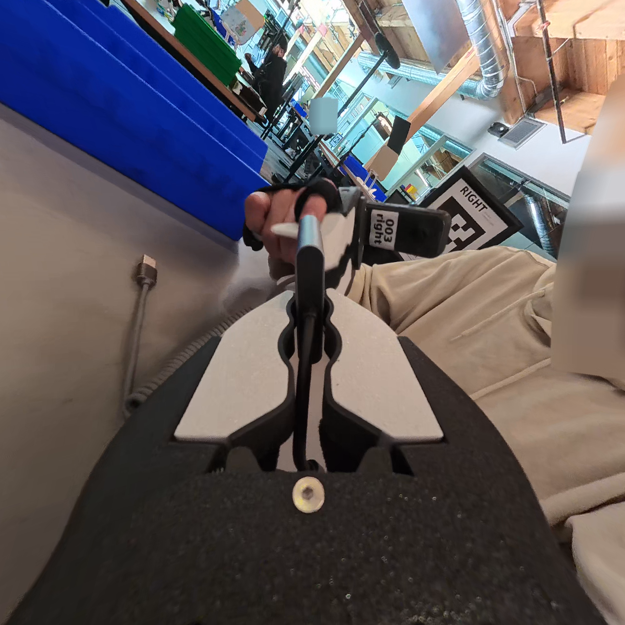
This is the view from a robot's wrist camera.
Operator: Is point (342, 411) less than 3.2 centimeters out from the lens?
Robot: No
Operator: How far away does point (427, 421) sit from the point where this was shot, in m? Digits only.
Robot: 0.066
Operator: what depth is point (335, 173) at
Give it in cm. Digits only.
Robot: 296.6
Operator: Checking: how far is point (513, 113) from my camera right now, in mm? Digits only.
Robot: 3739
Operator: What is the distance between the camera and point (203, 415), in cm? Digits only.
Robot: 6.7
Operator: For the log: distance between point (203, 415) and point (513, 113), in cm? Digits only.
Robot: 547.8
